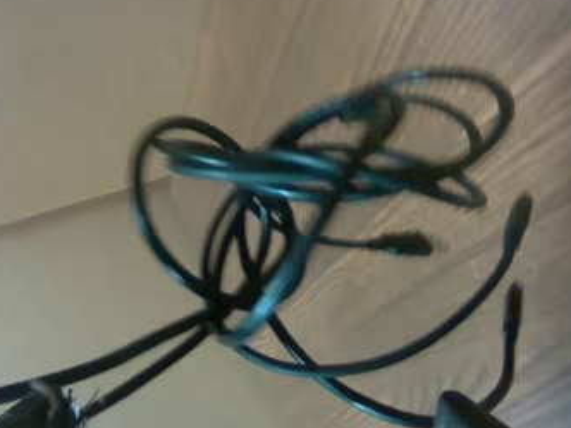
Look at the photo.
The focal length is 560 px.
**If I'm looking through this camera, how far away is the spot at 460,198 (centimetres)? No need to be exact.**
about 43 centimetres

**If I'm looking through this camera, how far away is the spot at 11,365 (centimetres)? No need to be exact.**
about 99 centimetres

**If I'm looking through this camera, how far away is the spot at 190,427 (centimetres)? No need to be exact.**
about 102 centimetres

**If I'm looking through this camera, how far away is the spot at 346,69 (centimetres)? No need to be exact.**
about 52 centimetres

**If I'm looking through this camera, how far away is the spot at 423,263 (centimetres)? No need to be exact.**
about 52 centimetres

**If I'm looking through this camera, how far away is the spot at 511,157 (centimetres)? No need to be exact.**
about 39 centimetres

